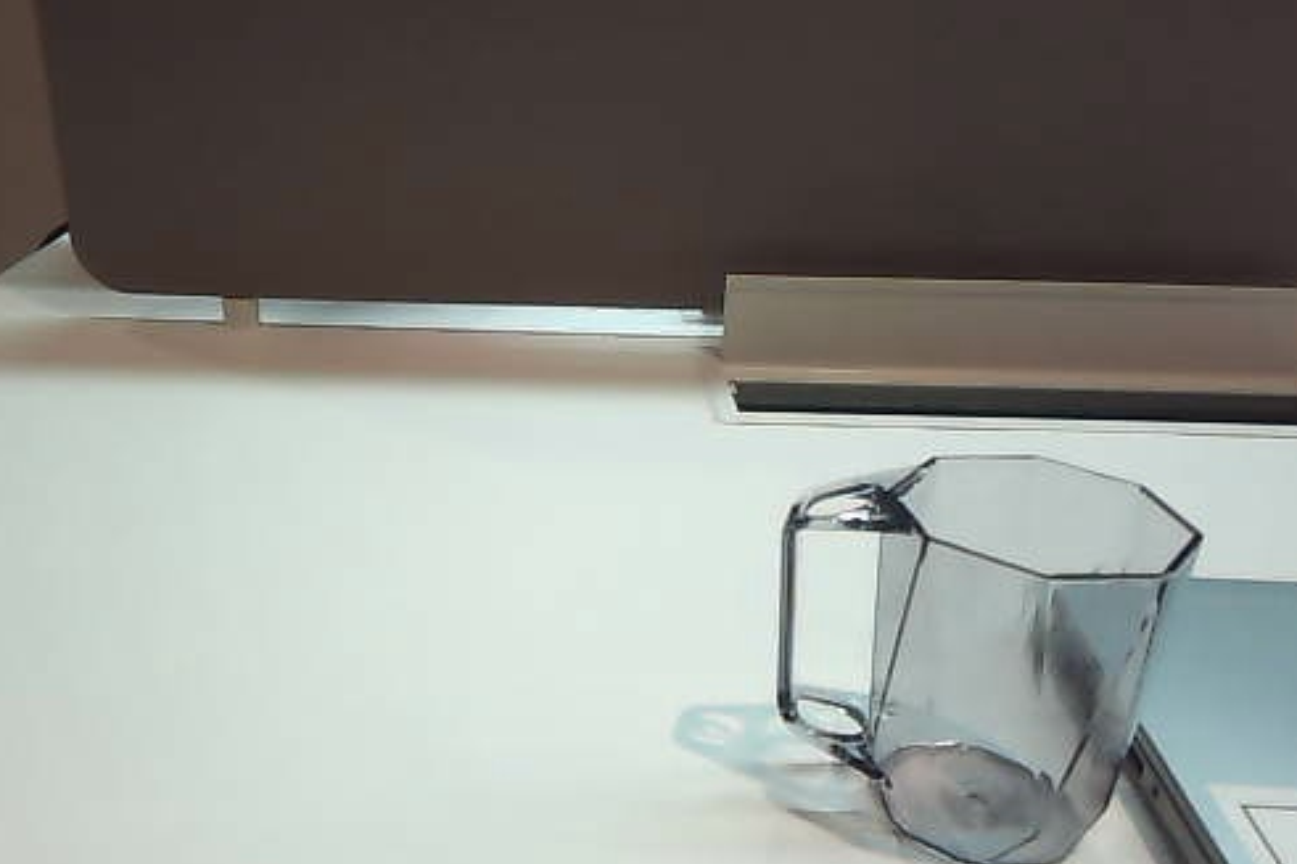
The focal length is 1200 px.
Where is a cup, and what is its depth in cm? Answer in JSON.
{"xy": [970, 661], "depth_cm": 31.9}
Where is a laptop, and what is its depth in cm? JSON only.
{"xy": [1258, 704], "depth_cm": 39.2}
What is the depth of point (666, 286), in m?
0.771
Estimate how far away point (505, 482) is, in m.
0.587
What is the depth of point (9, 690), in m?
0.420
